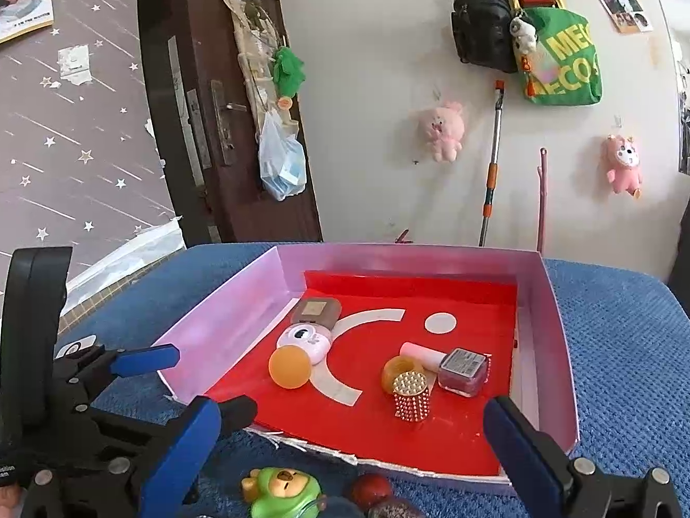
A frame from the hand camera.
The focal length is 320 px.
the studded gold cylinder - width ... 2.5 cm
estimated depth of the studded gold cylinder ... 21.4 cm
